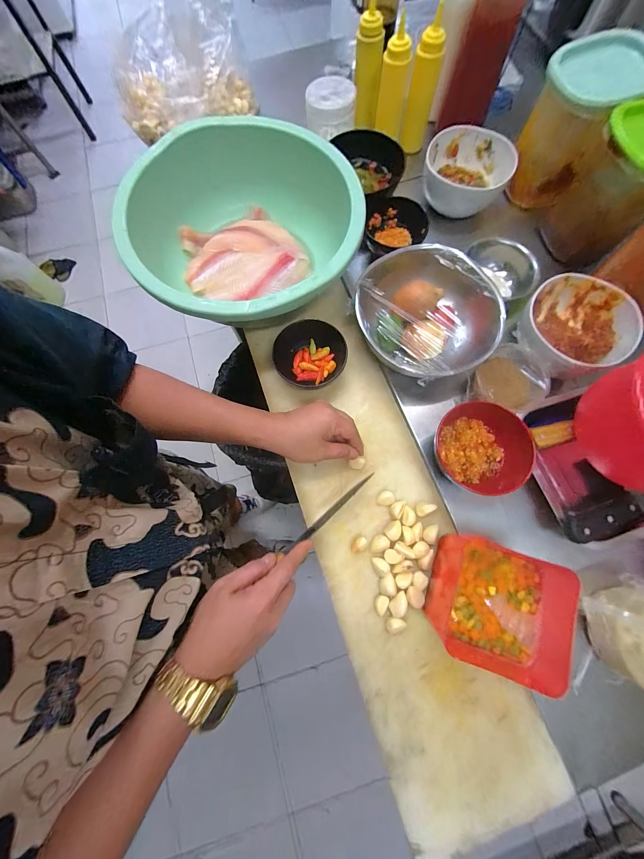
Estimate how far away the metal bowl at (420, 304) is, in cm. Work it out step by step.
Endpoints: (354, 312), (505, 312)
Actual span ≈ 23.9 cm
Span in the image = 505 − 354 = 151 px
Focal length ≈ 290 px
Depth = focal length × actual span / span in the image = 290 × 23.9 / 151 = 45.9 cm
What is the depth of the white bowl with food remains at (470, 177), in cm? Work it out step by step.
Endpoints: (423, 167), (517, 167)
Actual span ≈ 17.2 cm
Span in the image = 517 − 423 = 94 px
Depth = focal length × actual span / span in the image = 290 × 17.2 / 94 = 53.1 cm
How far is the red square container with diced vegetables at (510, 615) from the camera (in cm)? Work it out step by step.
Endpoints: (428, 585), (573, 639)
Actual span ≈ 18.8 cm
Span in the image = √((573 − 428)² + (639 − 585)²) = 155 px
Depth = focal length × actual span / span in the image = 290 × 18.8 / 155 = 35.2 cm
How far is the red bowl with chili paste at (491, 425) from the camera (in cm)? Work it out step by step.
Endpoints: (434, 448), (535, 448)
Actual span ≈ 14.1 cm
Span in the image = 535 − 434 = 101 px
Depth = focal length × actual span / span in the image = 290 × 14.1 / 101 = 40.5 cm
